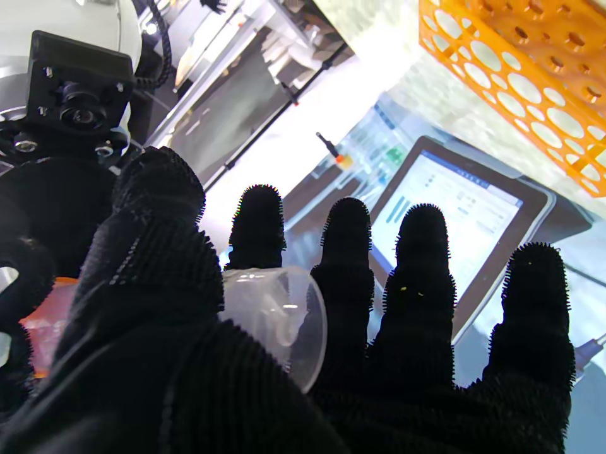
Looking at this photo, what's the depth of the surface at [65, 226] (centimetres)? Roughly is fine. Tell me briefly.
The range from the camera to the surface at [65, 226] is 17 cm.
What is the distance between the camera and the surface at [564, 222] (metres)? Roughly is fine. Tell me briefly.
The depth of the surface at [564, 222] is 0.61 m.
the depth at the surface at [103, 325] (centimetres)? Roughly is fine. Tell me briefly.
Along the camera's viewing axis, the surface at [103, 325] is 6 cm out.
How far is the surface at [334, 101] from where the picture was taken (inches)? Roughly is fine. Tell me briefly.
From the lens, the surface at [334, 101] is about 52 in away.
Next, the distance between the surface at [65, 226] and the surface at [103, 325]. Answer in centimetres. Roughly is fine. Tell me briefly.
Straight-line distance, the surface at [65, 226] to the surface at [103, 325]: 14 cm.
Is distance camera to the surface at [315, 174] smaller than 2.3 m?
Yes.
